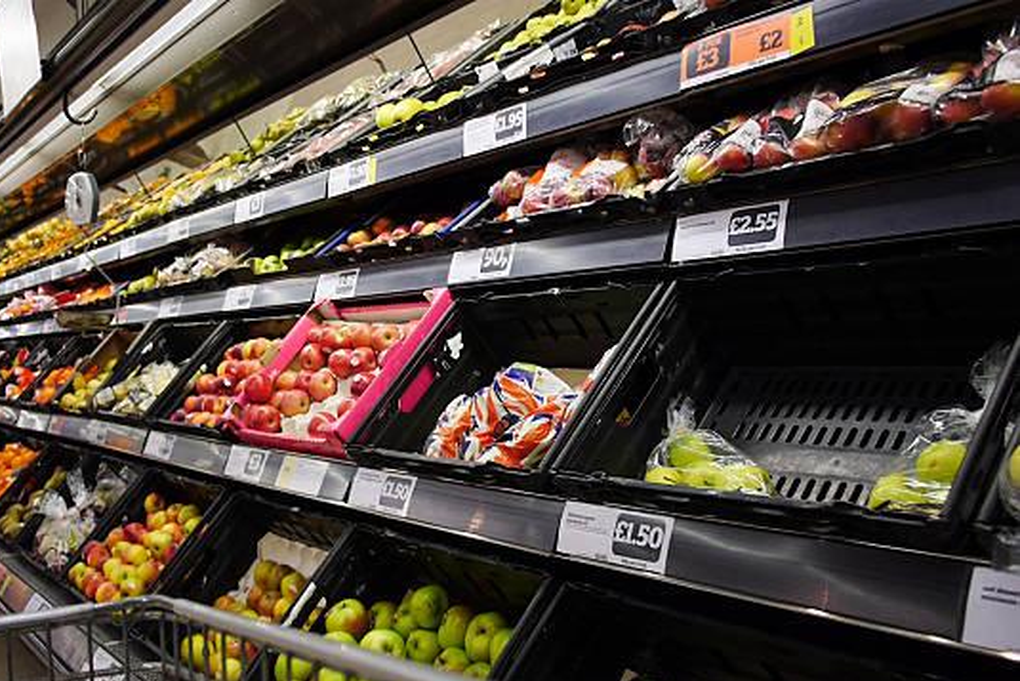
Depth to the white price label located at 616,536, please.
1.52 m.

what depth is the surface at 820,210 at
1.56 m.

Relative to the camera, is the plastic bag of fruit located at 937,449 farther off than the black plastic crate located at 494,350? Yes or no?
No.

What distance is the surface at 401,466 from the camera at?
1.87 m.

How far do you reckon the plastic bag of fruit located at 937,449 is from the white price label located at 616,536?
0.35 m.

